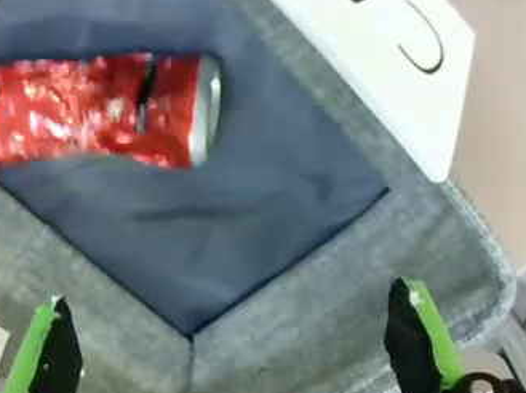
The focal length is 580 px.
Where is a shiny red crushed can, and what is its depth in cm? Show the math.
Pixel: (143, 106)
Edge pixels: (73, 62), (73, 154)
Apparent span = 154 - 62 = 92 px
Real span ≈ 4.2 cm
Distance = focal length × real span / apparent span = 580 × 4.2 / 92 = 26.5 cm
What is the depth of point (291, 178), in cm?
30.5
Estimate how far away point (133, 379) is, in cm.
33.9
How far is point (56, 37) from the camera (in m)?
0.27
